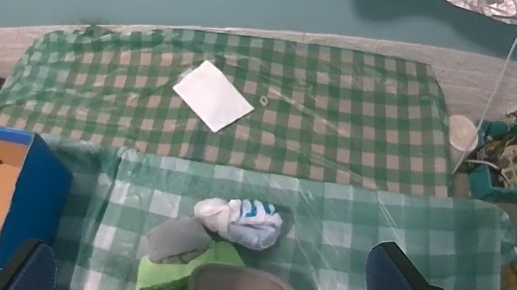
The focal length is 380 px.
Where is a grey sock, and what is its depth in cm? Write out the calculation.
Pixel: (181, 239)
Endpoints: (149, 258), (203, 226)
Apparent size = sqrt((203 - 149)^2 + (258 - 226)^2) = 63 px
Physical size ≈ 6.8 cm
Depth = focal length * physical size / apparent size = 380 * 6.8 / 63 = 41.0 cm
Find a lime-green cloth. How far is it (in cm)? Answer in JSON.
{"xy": [219, 253], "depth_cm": 42.2}
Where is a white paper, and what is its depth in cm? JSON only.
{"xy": [206, 90], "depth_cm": 93.8}
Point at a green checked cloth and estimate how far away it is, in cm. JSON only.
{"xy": [341, 115], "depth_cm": 88.9}
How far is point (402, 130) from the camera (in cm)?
84.1
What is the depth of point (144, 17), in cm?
99.2
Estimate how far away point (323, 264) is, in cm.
40.6
